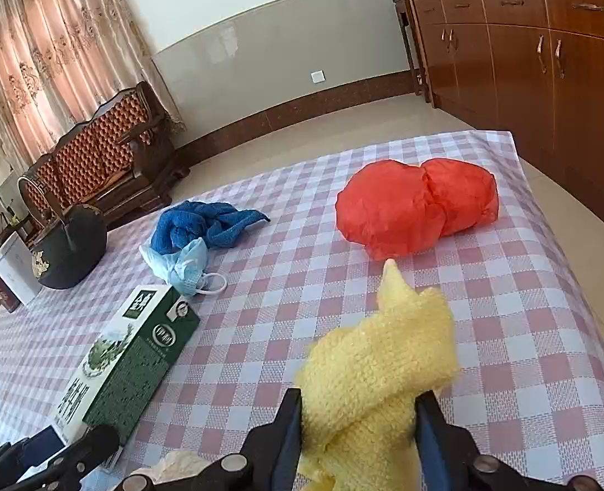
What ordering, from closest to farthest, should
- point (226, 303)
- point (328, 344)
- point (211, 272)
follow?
point (328, 344) → point (226, 303) → point (211, 272)

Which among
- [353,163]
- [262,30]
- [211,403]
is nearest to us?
[211,403]

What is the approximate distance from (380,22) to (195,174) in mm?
1708

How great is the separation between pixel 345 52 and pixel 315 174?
2.260 metres

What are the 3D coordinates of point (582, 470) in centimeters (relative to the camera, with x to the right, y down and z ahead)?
(10.5, 8.1, 7.4)

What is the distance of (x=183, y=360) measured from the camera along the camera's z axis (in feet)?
0.702

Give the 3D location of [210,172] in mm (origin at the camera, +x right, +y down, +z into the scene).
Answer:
(-635, -517, 2268)

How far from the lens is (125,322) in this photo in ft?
0.687

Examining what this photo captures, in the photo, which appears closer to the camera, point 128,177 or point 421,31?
point 421,31

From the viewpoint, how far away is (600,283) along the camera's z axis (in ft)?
1.900

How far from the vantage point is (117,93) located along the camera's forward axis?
7.050 feet

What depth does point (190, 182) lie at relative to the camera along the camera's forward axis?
2.292 m

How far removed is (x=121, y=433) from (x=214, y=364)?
0.080 metres

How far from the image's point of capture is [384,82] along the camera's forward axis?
229.9 cm

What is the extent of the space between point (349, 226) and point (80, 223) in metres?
0.406

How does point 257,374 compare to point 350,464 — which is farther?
point 257,374

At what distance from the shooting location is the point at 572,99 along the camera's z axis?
698mm

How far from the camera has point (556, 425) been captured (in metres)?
0.094

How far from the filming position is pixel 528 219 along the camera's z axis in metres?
0.201

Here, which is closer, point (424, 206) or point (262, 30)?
point (424, 206)

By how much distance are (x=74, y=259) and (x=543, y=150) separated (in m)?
1.322

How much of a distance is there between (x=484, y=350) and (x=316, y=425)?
0.092 m

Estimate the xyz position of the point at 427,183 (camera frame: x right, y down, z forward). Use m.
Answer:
(0.071, -0.038, 0.188)
